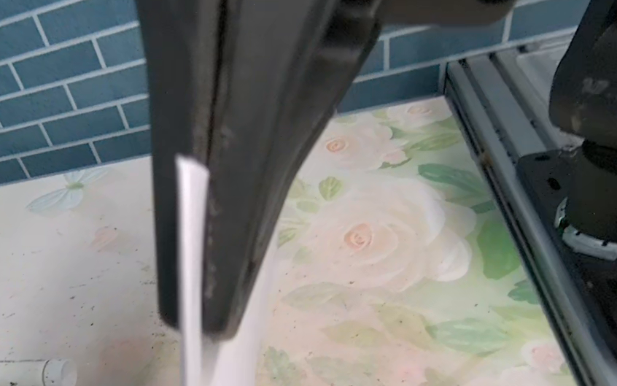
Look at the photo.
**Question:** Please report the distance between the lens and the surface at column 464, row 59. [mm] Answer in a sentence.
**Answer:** The surface at column 464, row 59 has a depth from the camera of 677 millimetres.

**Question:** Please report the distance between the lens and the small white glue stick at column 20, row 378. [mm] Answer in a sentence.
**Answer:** The small white glue stick at column 20, row 378 has a depth from the camera of 334 millimetres.

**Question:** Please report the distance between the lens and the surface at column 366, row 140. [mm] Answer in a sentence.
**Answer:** The surface at column 366, row 140 has a depth from the camera of 577 millimetres.

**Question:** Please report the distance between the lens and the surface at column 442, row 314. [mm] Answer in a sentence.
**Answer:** The surface at column 442, row 314 has a depth from the camera of 375 millimetres.

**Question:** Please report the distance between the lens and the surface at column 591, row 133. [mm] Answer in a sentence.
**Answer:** The surface at column 591, row 133 has a depth from the camera of 350 millimetres.

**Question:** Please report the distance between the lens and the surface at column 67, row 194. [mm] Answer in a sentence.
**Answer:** The surface at column 67, row 194 has a depth from the camera of 588 millimetres.

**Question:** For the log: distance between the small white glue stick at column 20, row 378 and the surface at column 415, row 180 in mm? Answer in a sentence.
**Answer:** The 3D distance between the small white glue stick at column 20, row 378 and the surface at column 415, row 180 comes to 389 millimetres.

